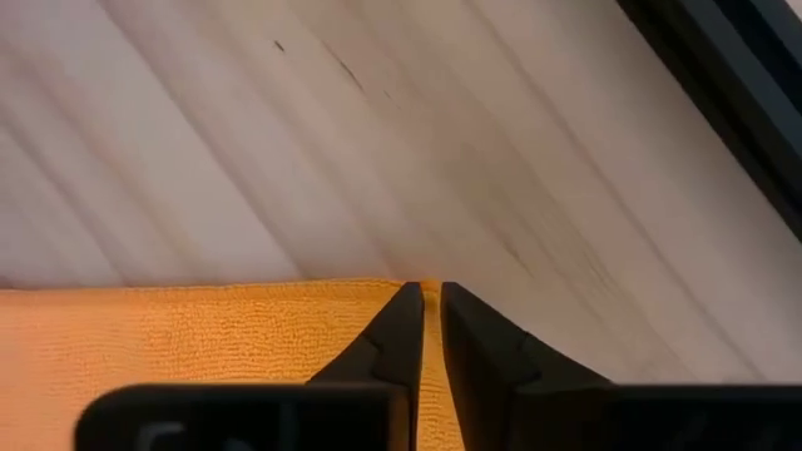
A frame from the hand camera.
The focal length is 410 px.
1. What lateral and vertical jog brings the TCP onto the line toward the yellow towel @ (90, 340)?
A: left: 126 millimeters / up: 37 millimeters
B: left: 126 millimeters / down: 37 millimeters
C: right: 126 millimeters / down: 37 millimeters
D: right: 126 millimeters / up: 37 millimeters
B
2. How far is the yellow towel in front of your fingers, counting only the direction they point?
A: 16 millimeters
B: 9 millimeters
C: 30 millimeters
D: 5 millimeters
C
